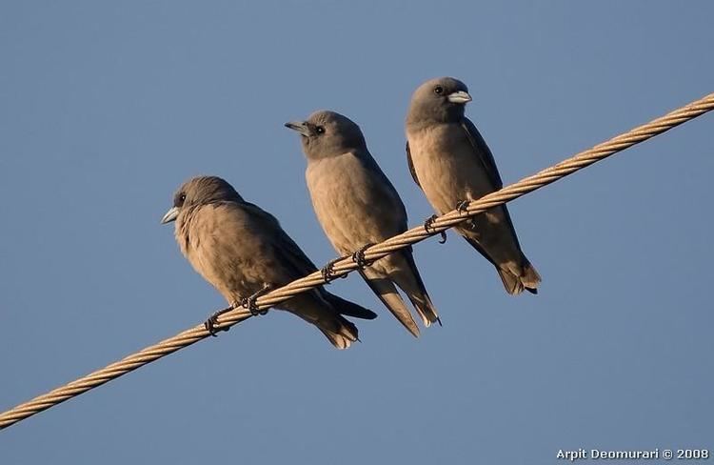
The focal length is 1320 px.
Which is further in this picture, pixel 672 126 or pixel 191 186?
pixel 191 186

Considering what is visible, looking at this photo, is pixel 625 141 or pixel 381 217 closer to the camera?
pixel 625 141

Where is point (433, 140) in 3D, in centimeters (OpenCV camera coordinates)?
(69, -83, 1184)

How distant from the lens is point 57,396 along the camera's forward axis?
8.62m

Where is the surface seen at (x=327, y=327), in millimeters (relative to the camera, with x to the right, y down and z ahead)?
(-262, 855, 11867)

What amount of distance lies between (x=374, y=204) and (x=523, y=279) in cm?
162

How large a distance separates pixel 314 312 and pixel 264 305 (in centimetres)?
221

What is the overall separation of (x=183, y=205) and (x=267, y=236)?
4.13ft

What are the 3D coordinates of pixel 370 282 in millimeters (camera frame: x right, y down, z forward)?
(129, 468, 12305)

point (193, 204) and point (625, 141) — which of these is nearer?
point (625, 141)

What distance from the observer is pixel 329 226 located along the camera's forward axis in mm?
11945

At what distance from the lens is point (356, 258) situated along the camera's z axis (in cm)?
1076

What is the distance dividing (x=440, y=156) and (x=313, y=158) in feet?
4.42

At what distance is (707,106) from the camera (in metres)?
7.22

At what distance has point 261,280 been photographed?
1155 cm

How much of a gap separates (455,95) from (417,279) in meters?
1.72

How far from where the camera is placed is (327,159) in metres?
12.2

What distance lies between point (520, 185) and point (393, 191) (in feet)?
12.7

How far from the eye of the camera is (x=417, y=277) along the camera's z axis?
475 inches

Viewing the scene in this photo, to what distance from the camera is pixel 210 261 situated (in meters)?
11.5

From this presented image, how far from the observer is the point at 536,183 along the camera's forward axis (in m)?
8.09
